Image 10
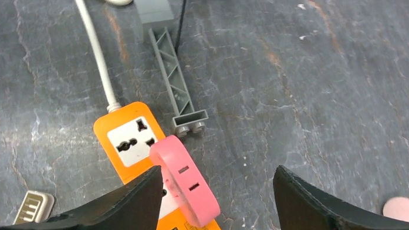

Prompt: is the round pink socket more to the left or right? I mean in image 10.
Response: right

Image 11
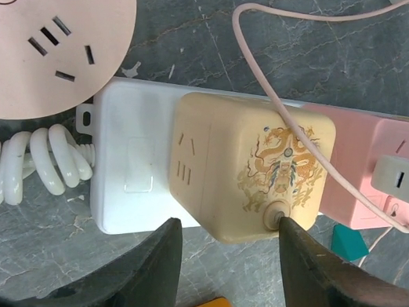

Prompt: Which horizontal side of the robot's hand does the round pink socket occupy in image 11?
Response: left

